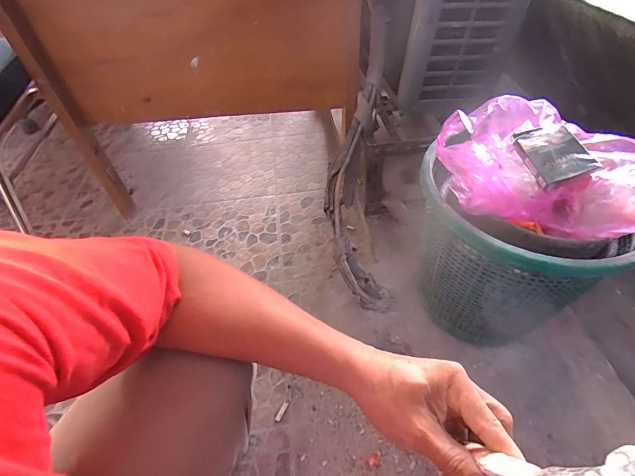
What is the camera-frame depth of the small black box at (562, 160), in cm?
46.6
